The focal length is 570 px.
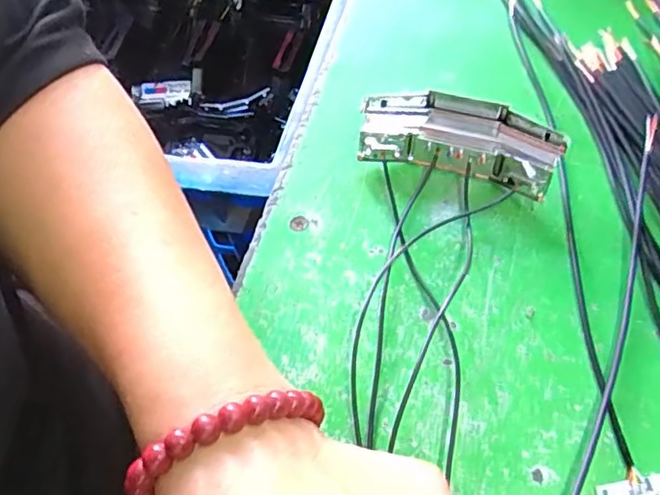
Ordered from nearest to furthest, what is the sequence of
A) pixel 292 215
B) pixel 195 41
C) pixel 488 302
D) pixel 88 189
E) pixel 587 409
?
pixel 88 189 < pixel 587 409 < pixel 488 302 < pixel 292 215 < pixel 195 41

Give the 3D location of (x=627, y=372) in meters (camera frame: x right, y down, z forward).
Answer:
(0.122, 0.051, 0.235)

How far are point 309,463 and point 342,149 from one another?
18.3 cm

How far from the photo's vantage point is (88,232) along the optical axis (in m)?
0.20

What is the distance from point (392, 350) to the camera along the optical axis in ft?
0.80

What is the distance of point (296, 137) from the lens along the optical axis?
322 millimetres

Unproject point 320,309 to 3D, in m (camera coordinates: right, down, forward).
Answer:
(-0.004, 0.028, 0.260)

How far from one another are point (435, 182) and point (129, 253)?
16.0cm

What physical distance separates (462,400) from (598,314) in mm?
74

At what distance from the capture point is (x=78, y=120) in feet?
0.73

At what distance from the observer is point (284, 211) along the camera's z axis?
0.29 m

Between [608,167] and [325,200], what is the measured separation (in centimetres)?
14.8

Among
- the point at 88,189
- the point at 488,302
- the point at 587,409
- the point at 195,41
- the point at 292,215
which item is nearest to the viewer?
the point at 88,189

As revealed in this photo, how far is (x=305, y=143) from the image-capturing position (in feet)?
1.05

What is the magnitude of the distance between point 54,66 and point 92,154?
47 mm

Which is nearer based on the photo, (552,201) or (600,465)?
(600,465)

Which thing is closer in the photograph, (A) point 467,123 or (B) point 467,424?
(B) point 467,424

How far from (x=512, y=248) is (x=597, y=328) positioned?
0.167ft

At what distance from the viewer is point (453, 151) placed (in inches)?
11.32

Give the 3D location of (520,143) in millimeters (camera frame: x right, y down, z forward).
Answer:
(93, -51, 279)

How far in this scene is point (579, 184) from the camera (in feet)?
0.96

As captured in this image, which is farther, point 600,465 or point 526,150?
point 526,150

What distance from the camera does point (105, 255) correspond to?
19.3 centimetres
